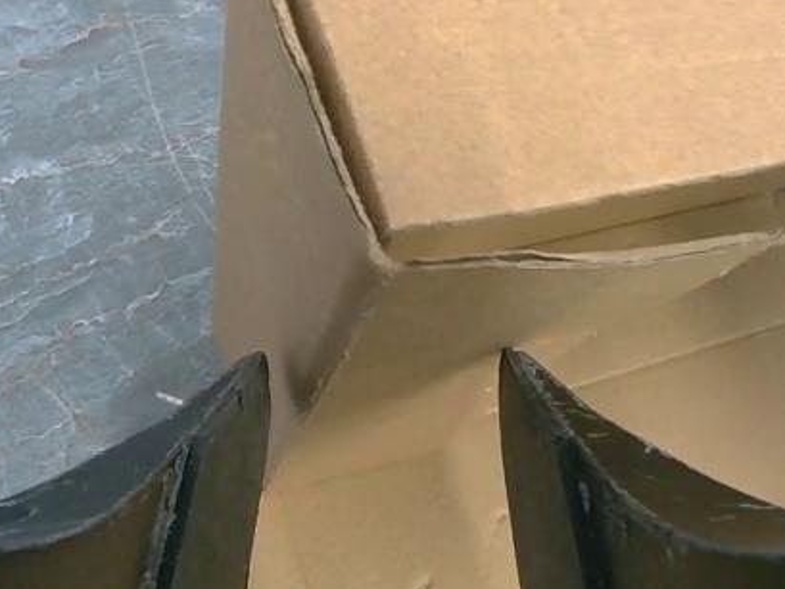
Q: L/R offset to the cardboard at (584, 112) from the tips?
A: Right by 2.8 cm.
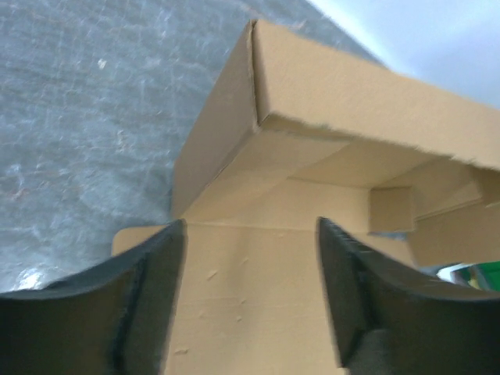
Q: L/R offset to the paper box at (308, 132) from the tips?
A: Right by 2.8 cm.
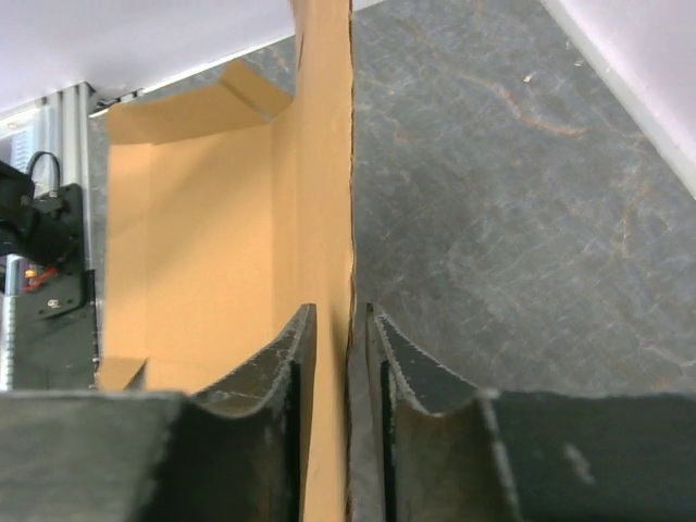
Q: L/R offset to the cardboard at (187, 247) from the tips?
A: Left by 16.1 cm.
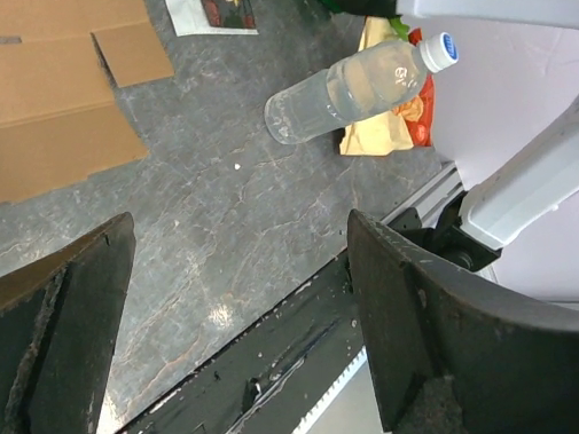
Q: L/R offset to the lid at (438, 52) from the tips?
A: Right by 16.9 cm.
